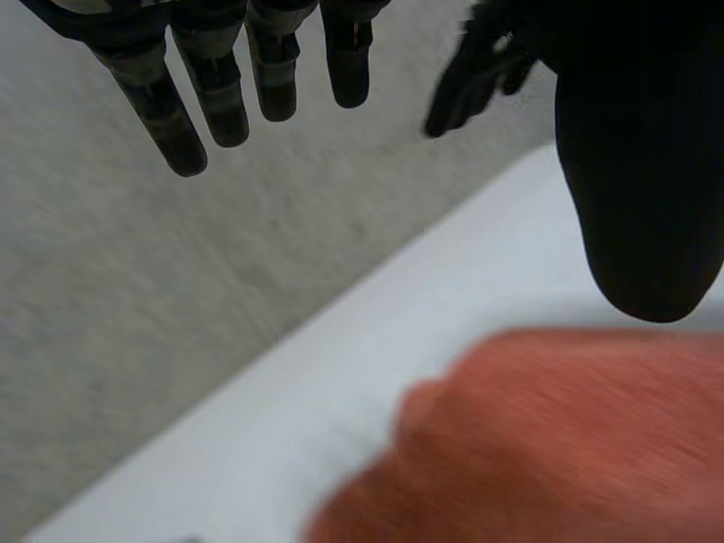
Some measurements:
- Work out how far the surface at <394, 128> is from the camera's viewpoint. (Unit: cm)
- about 74.0 centimetres
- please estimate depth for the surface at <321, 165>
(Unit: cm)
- about 68.2 centimetres
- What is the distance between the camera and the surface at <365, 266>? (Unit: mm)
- about 722 millimetres
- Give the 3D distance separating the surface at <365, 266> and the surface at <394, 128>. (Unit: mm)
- about 236 millimetres
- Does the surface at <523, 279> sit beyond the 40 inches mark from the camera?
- no
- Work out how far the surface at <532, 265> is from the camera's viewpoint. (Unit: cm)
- about 44.0 centimetres
